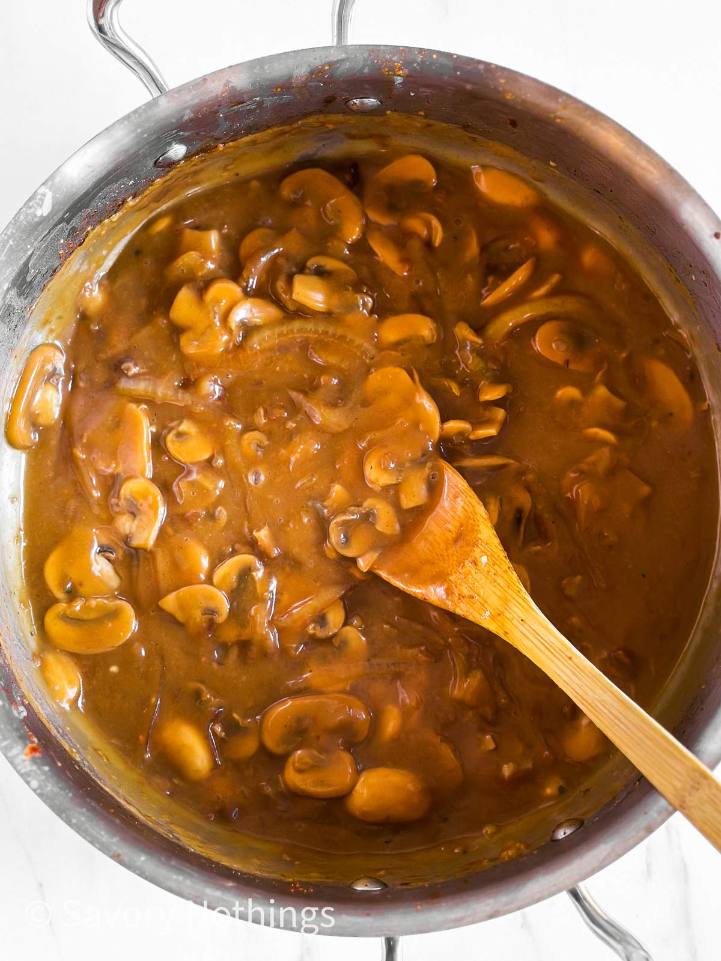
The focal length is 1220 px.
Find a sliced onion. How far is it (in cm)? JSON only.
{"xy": [307, 331], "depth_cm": 46.0}
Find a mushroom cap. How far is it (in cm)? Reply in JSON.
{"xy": [313, 722], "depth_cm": 45.4}
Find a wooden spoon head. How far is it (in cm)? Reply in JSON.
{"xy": [453, 555], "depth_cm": 44.3}
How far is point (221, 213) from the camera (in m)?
0.469
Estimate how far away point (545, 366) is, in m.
0.461
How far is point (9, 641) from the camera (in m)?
0.451
